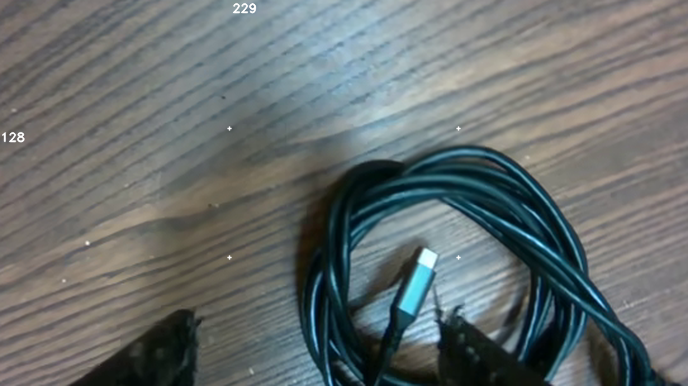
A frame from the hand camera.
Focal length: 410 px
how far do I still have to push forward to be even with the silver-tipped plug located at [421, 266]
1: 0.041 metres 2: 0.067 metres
2
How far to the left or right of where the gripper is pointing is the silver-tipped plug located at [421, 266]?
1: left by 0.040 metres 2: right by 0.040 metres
2
